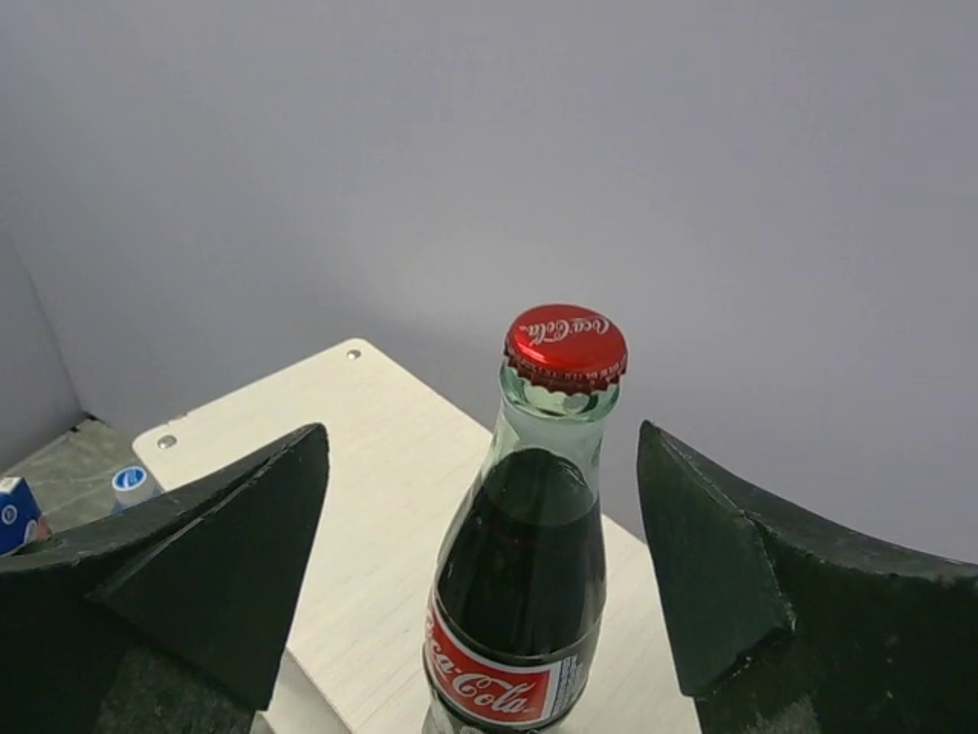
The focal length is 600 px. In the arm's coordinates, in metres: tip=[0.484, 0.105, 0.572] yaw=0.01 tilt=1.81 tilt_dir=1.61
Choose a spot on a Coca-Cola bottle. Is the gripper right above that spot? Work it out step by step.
Coca-Cola bottle: at (517, 592)
Where the gripper would land: (474, 495)
Error right in the picture ≈ 0.014 m
Error up in the picture ≈ -0.014 m
Picture right, in the arm's axes = (cos(yaw), sin(yaw)) = (cos(0.01), sin(0.01)) = (1.000, 0.010)
Picture up, in the arm's axes = (-sin(yaw), cos(yaw)) = (-0.010, 1.000)
Move = error right * picture right + error up * picture up = 0.014 * (1.000, 0.010) + (-0.014) * (-0.010, 1.000) = (0.014, -0.014) m
New position = tip + move = (0.484, 0.105) + (0.014, -0.014) = (0.498, 0.091) m
Length of the move = sqrt(0.014^2 + (-0.014)^2) = 0.01980 m
Lined up (within 0.02 m)? 0.01980 < 0.02, so yes
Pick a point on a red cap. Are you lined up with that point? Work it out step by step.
Red cap: at (566, 347)
Where the gripper would land: (474, 495)
Error right in the picture ≈ 0.017 m
Error up in the picture ≈ -0.001 m
Picture right, in the arm's axes = (cos(yaw), sin(yaw)) = (cos(0.01), sin(0.01)) = (1.000, 0.010)
Picture up, in the arm's axes = (-sin(yaw), cos(yaw)) = (-0.010, 1.000)
Move = error right * picture right + error up * picture up = 0.017 * (1.000, 0.010) + (-0.001) * (-0.010, 1.000) = (0.017, -0.001) m
New position = tip + move = (0.484, 0.105) + (0.017, -0.001) = (0.501, 0.104) m
Length of the move = sqrt(0.017^2 + (-0.001)^2) = 0.017 m
Lined up (within 0.02 m)? 0.017 < 0.02, so yes
